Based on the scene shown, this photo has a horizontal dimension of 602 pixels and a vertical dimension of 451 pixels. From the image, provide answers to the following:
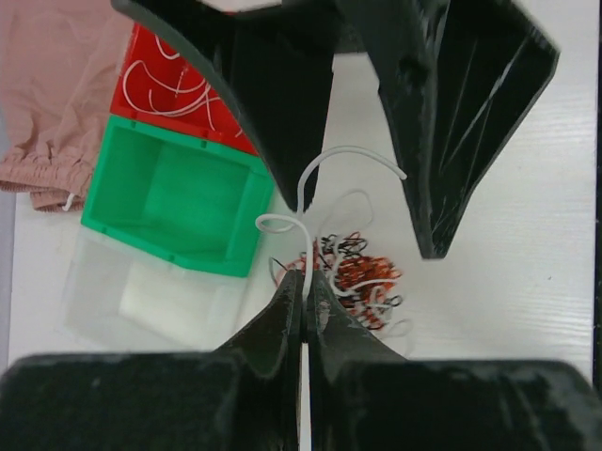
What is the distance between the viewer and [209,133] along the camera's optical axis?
1.242ft

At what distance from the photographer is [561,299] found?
34.0 centimetres

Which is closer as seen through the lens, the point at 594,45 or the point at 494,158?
the point at 494,158

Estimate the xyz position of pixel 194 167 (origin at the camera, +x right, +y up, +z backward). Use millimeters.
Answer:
(-124, 67, -475)

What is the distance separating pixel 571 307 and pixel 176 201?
415 mm

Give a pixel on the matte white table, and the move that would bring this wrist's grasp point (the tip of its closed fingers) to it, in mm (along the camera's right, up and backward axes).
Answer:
(508, 283), offset (183, -32, -206)

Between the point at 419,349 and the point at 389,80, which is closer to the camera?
the point at 389,80

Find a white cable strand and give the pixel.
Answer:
[348,151]

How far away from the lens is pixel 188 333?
1.546 ft

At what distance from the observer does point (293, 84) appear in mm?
184

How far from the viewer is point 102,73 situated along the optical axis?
18.29 inches

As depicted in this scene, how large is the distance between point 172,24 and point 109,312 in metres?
0.439

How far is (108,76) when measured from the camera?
467mm

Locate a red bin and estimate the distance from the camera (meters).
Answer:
[152, 58], 0.438 meters

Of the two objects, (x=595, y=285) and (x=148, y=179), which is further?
(x=148, y=179)

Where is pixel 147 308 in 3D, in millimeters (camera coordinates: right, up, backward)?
(-185, -100, -493)

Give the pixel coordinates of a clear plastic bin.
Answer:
[141,301]

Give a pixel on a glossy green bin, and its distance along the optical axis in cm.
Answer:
(169, 248), 40.4 cm

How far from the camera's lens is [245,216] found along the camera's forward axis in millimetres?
403

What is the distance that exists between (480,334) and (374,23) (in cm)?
33.6

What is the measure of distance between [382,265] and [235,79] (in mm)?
269

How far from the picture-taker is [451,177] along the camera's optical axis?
0.135 metres
